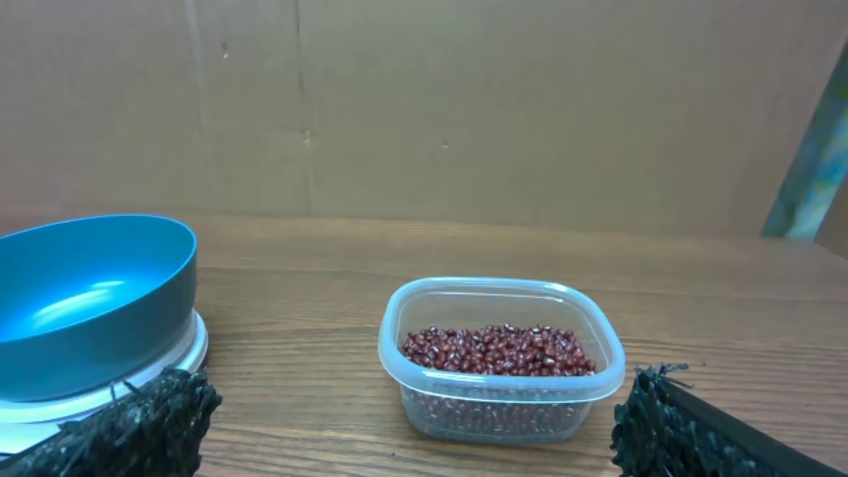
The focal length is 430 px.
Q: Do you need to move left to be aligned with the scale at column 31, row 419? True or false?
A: true
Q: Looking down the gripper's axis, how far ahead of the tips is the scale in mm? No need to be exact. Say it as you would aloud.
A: one hundred fifteen millimetres
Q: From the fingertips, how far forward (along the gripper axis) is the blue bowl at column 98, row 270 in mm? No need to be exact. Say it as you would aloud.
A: two hundred forty-seven millimetres
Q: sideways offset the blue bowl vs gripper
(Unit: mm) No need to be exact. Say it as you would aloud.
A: left two hundred seventy-nine millimetres
